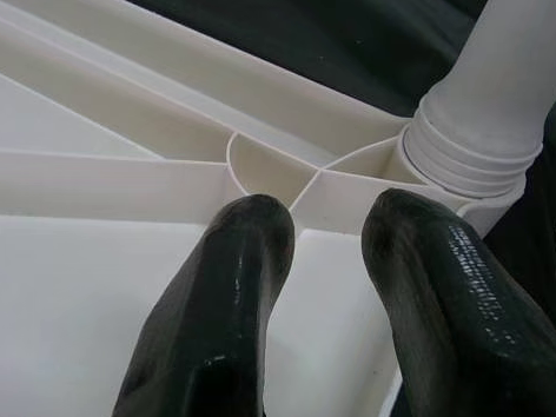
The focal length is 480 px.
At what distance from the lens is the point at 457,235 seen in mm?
72

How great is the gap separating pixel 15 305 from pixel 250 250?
3.81 inches

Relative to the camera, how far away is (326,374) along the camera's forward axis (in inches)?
5.31

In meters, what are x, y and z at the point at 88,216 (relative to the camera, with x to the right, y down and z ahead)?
(-0.066, 0.003, 0.167)

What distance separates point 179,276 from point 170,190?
9.7 centimetres

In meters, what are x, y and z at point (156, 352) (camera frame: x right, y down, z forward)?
(-0.016, 0.018, 0.062)

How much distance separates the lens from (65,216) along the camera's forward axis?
0.166m

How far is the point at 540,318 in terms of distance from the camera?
6.1cm

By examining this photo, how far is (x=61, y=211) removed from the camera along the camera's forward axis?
0.542 ft

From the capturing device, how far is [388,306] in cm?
8.5

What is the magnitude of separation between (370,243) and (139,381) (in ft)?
0.170

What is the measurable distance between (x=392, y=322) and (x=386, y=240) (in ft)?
0.046

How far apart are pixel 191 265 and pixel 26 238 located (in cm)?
10.9

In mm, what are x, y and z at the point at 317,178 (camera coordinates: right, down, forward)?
(14, -11, 169)

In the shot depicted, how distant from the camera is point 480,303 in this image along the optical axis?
6.1 centimetres

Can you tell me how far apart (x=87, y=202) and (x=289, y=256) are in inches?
3.79

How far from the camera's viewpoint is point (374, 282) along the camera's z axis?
3.72 inches

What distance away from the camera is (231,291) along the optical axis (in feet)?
0.216
